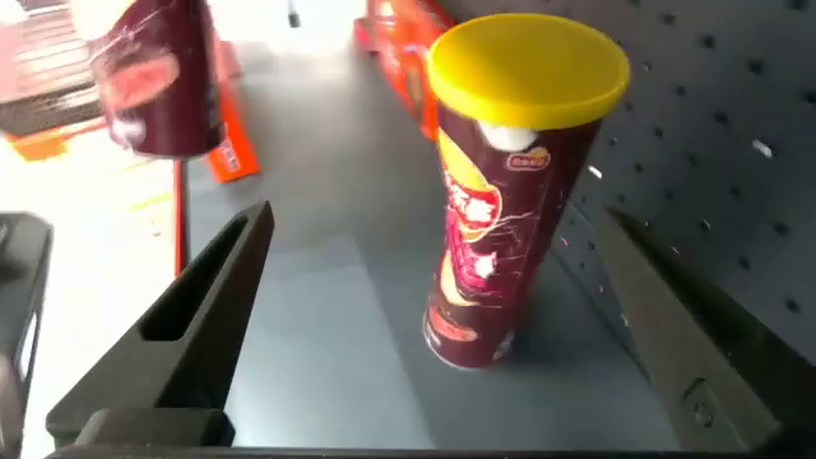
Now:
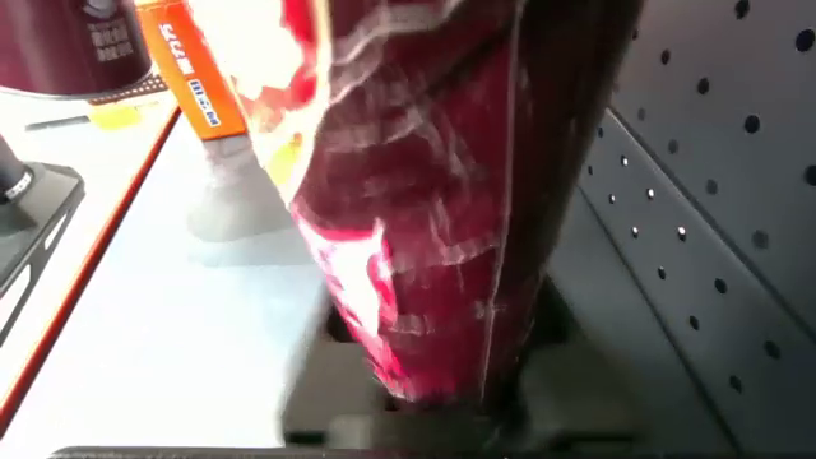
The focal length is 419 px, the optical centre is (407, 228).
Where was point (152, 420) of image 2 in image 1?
[291, 378]
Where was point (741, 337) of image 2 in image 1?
[604, 267]
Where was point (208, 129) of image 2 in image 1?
[229, 174]
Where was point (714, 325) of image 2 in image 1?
[593, 264]
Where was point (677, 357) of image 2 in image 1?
[577, 283]
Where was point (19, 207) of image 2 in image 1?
[4, 256]
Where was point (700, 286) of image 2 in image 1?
[585, 245]
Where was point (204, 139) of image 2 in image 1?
[225, 181]
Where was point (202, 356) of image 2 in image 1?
[306, 335]
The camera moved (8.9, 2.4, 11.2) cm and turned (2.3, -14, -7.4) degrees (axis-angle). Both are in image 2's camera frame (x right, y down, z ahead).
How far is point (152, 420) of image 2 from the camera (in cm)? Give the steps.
Match in image 1: (291, 378)
Lens distortion: small
With the camera's turn undone = (291, 378) rotated by (-2.3, 14, 7.4) degrees = (376, 381)
Parallax in x = 376 - 152 = 224 px
Pixels from centre = 376 - 407 = -31 px
Depth = (focal length * move right - pixels from centre * move ahead) / parallax = (419 * 8.9 - (-31) * 11.2) / 224 = (3729.1 - (-347.2)) / 224 = 4076.3 / 224 = 18.2 cm
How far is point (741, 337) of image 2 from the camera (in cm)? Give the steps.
Match in image 1: (604, 267)
Lens distortion: small
With the camera's turn undone = (604, 267) rotated by (-2.3, 14, 7.4) degrees = (740, 329)
Parallax in y = 329 - 337 = -8 px, too small to triangulate
Depth ~ 13.6 cm
